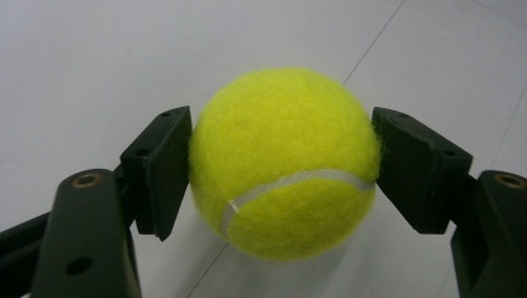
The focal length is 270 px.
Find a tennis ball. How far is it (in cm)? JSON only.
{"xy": [284, 154], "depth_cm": 7.7}
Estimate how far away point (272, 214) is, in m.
0.078
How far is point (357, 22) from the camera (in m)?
0.177
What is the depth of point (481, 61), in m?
0.170
